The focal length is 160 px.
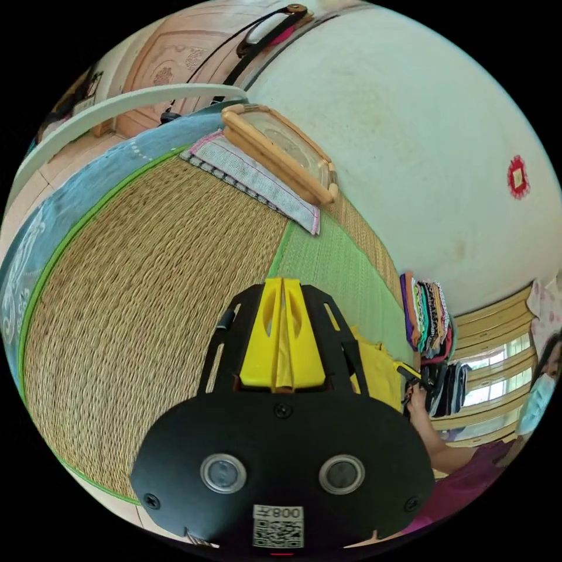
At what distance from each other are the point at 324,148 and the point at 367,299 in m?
0.822

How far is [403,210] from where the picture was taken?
85.8 cm

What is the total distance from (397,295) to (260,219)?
47.25 inches

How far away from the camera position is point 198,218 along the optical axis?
293 mm

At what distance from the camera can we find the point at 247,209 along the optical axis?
38.4 centimetres

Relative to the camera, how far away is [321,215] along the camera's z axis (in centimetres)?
61.1

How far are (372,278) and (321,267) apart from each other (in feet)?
1.451

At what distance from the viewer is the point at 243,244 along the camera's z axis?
0.350 m

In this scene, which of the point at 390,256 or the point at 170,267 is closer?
the point at 170,267

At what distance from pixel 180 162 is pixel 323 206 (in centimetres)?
56.8

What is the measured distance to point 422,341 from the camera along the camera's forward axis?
100.5 centimetres

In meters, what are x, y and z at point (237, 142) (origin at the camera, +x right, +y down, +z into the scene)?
(-0.137, -0.436, 0.375)

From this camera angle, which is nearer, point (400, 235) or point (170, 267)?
point (170, 267)

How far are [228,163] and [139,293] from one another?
14.74 inches

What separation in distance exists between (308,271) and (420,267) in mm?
1420

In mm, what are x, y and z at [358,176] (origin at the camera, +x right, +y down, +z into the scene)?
(446, -646, 781)

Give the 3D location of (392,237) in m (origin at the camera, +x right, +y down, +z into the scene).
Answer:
(0.843, -0.379, 1.069)

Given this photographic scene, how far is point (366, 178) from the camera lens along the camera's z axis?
0.775 meters

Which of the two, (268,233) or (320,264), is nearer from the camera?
(268,233)

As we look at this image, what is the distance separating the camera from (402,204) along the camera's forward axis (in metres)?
0.823

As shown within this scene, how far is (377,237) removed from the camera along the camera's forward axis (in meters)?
1.096

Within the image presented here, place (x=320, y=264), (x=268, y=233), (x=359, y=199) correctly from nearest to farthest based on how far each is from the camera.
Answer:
(x=268, y=233) < (x=320, y=264) < (x=359, y=199)

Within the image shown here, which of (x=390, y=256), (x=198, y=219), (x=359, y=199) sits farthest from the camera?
(x=390, y=256)
